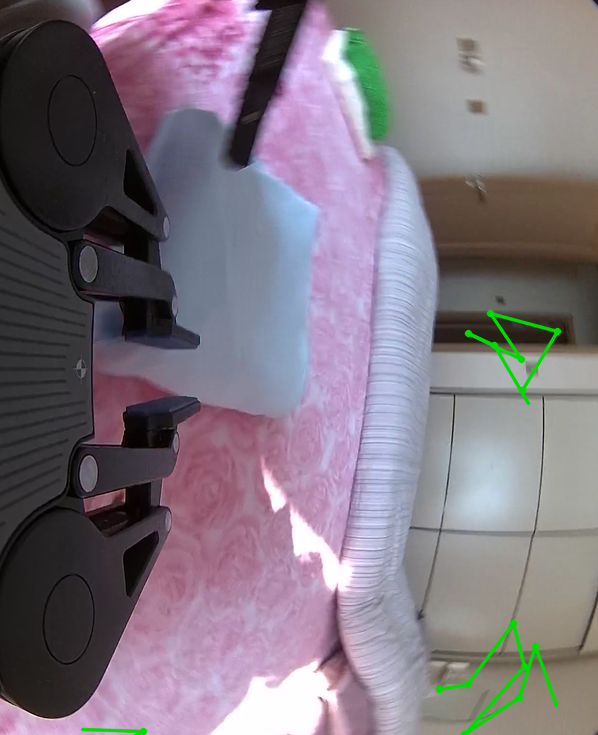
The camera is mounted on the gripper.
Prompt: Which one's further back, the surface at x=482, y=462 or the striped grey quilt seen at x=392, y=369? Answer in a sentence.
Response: The surface at x=482, y=462 is further.

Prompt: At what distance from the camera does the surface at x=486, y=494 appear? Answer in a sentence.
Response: I'd say 1850 millimeters.

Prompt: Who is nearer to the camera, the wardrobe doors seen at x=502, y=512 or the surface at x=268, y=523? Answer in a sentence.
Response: The surface at x=268, y=523 is closest.

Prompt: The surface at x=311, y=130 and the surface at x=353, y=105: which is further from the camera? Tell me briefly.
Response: The surface at x=353, y=105.

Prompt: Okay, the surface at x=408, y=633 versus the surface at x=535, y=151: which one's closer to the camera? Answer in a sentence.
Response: The surface at x=408, y=633 is nearer the lens.

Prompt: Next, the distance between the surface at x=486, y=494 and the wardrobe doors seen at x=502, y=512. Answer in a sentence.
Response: My estimate is 163 millimeters.

